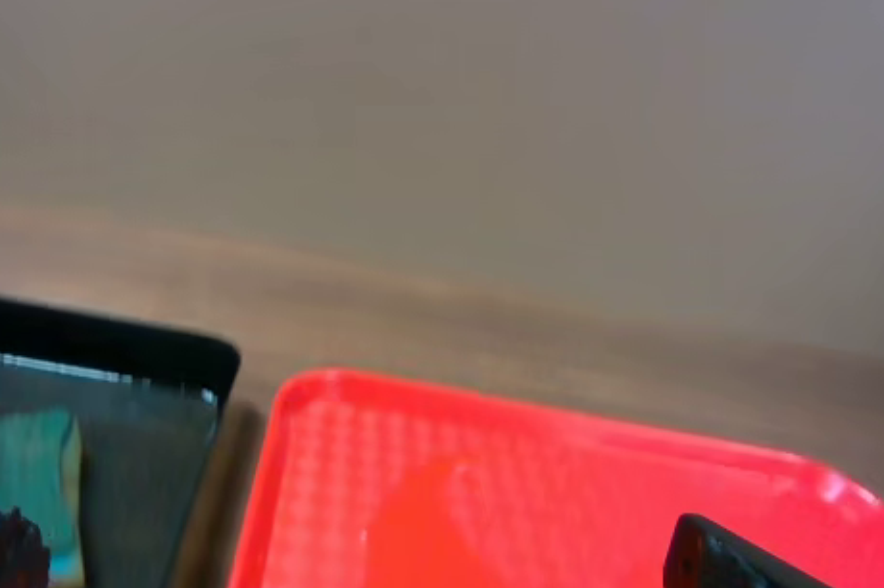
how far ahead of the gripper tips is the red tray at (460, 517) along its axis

About 19.3 centimetres

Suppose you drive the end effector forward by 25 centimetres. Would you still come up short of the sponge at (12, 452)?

Nope

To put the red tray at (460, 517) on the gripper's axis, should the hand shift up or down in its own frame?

Down

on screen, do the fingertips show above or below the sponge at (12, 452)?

Below

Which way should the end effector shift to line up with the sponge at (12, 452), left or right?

Left

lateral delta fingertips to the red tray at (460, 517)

Right by 5.7 centimetres

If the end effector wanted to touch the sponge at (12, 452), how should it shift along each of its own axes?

Left by 15.8 centimetres; down by 10.4 centimetres; forward by 16.0 centimetres

